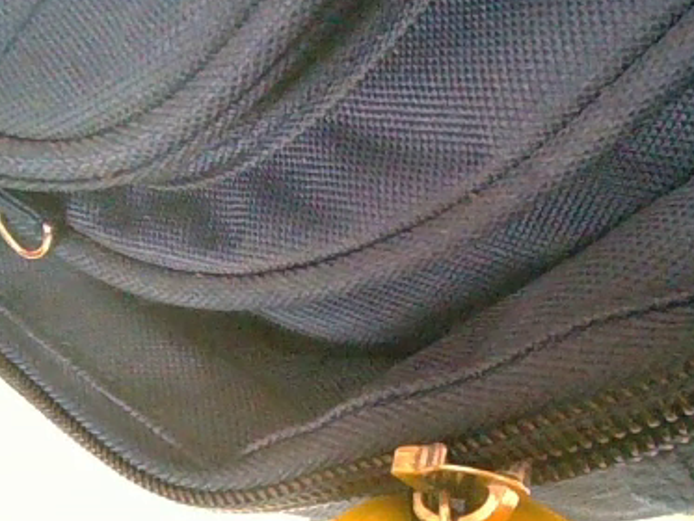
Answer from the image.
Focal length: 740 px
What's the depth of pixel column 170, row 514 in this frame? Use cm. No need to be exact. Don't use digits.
seventeen centimetres

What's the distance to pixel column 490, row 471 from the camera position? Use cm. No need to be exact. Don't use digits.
eight centimetres

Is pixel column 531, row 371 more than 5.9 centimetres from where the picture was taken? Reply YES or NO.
YES

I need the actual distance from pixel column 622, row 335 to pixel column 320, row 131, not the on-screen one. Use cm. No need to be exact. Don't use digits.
four centimetres

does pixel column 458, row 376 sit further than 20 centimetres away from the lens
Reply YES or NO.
NO

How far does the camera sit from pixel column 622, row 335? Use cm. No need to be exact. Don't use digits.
eight centimetres

